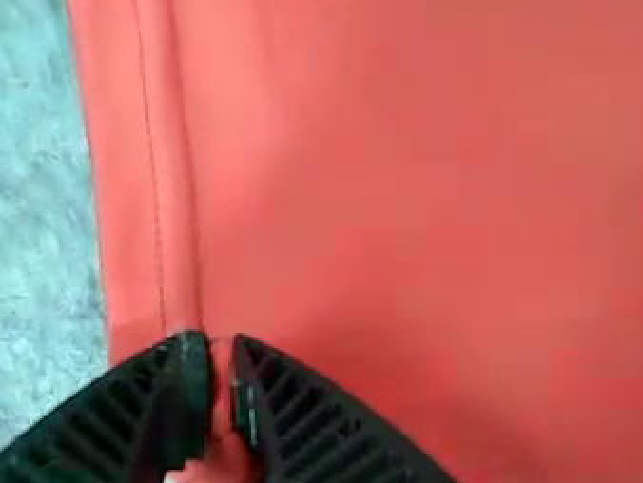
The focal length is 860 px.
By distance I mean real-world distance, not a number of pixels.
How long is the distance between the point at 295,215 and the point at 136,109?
0.037 meters

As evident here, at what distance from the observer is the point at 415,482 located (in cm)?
9.9

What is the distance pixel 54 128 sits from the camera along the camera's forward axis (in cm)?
17.6

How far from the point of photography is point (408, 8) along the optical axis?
16.1 centimetres

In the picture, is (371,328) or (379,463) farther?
(371,328)

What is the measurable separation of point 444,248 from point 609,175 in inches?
1.33

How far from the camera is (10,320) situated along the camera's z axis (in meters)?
0.188

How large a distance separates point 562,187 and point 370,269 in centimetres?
4.0

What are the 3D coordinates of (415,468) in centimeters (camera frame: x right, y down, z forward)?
(1.1, 2.6, 10.0)

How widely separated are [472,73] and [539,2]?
17 millimetres

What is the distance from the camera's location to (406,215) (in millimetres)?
170

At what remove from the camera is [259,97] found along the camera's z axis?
16.4 cm

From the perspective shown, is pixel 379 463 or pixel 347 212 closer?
pixel 379 463

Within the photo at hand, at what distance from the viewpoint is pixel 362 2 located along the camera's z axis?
0.528 feet

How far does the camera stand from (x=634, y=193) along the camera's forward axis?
17.1 cm

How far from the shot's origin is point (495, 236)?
17.1 centimetres

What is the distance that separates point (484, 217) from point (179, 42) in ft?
0.221

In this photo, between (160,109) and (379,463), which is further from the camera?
(160,109)

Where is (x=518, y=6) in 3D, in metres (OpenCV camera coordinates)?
(0.036, -0.043, 0.162)

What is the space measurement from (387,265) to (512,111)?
0.124 ft

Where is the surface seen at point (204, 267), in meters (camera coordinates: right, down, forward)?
(-0.023, 0.005, 0.171)
